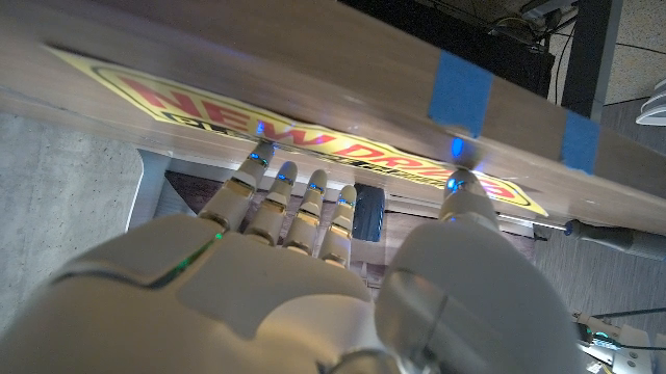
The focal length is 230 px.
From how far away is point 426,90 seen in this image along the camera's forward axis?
77mm

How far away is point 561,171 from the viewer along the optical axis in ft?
0.339

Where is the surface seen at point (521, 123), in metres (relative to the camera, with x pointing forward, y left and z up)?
(0.089, -0.075, 0.025)

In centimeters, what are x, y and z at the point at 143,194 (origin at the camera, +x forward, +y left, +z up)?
(60.4, 48.5, -0.5)

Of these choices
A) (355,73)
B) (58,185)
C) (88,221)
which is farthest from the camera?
(88,221)

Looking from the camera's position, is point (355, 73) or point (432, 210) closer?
point (355, 73)

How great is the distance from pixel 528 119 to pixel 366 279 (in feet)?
2.370

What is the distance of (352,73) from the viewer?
0.228 feet

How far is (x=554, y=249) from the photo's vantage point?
1715mm

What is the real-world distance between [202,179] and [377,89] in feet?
2.310

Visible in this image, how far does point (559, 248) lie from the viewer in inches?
67.02

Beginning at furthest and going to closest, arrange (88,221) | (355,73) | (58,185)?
(88,221) > (58,185) > (355,73)

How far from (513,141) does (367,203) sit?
38.3 cm

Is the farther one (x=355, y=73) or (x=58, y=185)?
(x=58, y=185)

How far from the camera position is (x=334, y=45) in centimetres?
6.7

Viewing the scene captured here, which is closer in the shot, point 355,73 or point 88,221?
point 355,73

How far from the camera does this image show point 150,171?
61.9cm

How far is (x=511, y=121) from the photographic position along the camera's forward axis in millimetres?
88

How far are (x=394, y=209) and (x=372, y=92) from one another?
0.770 m

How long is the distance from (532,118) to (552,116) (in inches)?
0.45

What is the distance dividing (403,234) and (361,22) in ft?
2.568

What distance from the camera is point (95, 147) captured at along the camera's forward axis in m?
0.623

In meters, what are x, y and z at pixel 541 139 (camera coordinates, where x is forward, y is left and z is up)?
(0.093, -0.086, 0.020)
